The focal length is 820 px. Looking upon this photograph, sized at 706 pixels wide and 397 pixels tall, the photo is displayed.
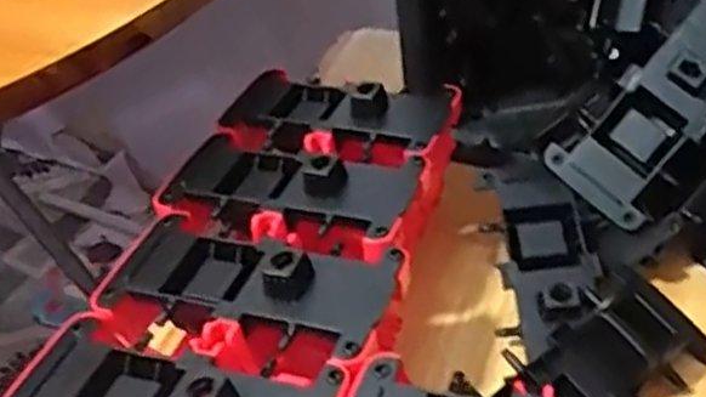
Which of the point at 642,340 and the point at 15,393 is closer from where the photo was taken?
the point at 15,393

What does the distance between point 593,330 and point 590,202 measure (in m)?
0.09

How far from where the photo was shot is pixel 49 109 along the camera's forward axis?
56.07 inches

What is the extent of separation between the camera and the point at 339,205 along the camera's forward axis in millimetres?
477

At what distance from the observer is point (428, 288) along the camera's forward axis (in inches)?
21.41

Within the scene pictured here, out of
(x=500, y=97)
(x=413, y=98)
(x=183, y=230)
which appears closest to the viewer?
(x=183, y=230)

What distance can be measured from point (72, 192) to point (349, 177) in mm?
1195

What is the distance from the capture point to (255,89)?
23.35 inches

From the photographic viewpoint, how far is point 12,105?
43.4cm

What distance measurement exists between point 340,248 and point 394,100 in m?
0.14

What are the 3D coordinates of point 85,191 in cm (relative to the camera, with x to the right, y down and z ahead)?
(-49.3, -1.4, 154.7)

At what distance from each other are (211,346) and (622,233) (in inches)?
10.37

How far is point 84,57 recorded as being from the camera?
1.486 feet

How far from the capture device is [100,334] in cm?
42.5

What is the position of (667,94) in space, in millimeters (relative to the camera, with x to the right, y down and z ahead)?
(194, -64, 498)

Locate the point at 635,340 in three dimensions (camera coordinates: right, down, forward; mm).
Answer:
(149, 75, 432)

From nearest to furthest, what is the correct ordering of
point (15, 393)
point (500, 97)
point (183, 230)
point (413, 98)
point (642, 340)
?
point (15, 393) < point (642, 340) < point (183, 230) < point (413, 98) < point (500, 97)

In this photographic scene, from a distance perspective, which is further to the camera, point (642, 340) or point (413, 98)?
point (413, 98)

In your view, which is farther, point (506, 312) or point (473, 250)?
point (473, 250)

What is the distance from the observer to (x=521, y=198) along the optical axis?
52.5 centimetres

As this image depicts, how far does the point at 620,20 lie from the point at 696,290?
0.649ft

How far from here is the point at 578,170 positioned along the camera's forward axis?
0.52 m

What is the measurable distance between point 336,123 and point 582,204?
0.555 feet
